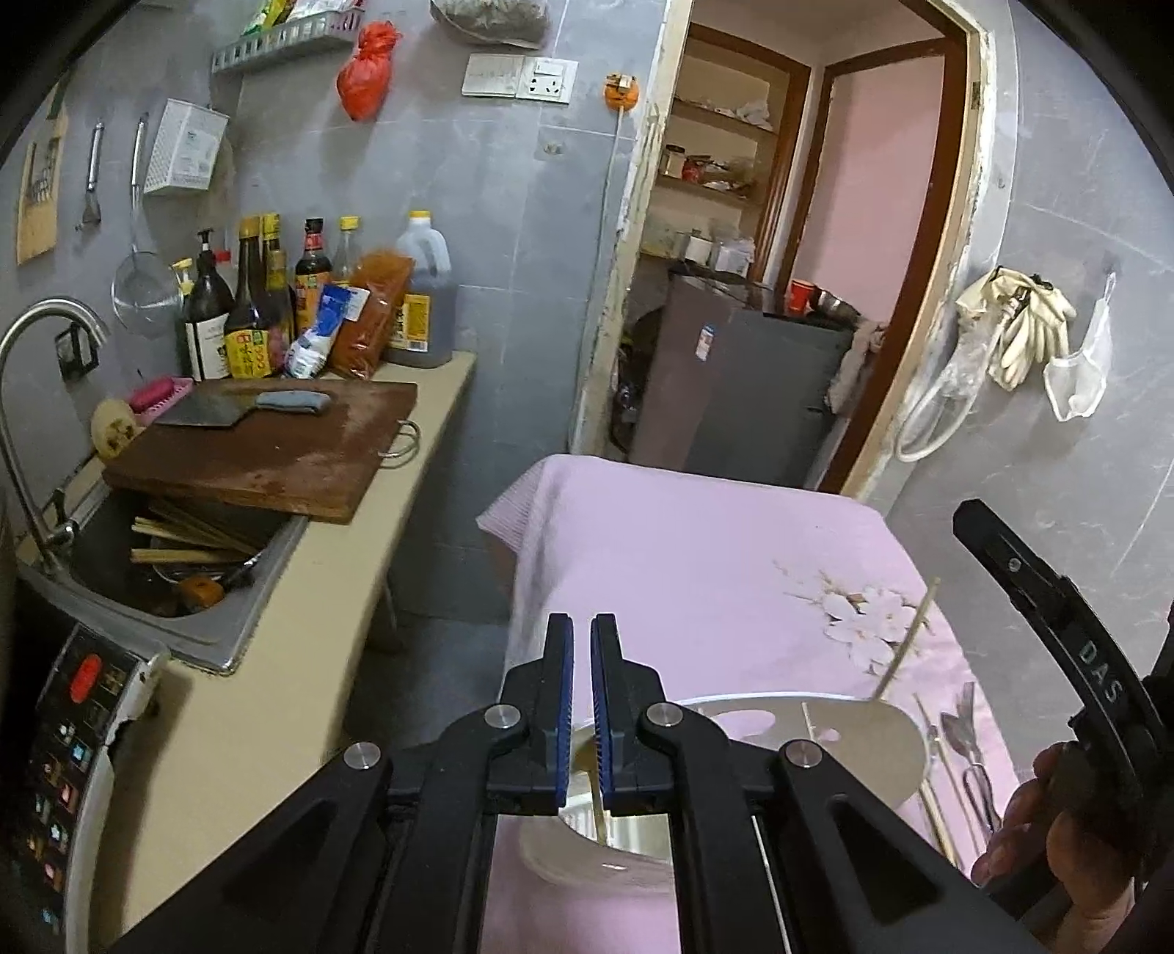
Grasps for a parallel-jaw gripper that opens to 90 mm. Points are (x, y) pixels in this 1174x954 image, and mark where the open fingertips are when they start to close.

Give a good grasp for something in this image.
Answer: [[878, 630], [920, 648]]

